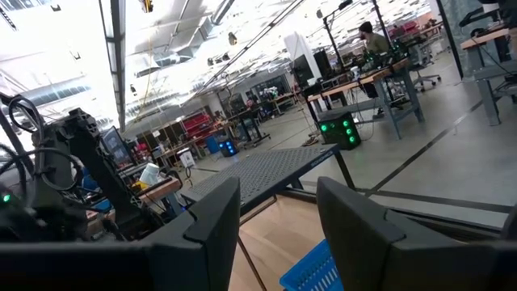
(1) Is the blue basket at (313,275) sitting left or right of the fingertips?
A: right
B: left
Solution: A
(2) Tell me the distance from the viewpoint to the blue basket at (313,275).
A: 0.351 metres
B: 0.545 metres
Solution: A
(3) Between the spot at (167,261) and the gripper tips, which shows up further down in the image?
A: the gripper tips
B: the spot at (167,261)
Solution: B
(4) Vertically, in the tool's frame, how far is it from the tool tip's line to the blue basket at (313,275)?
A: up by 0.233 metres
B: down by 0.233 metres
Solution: B
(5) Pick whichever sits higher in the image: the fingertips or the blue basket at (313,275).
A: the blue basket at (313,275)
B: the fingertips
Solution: B
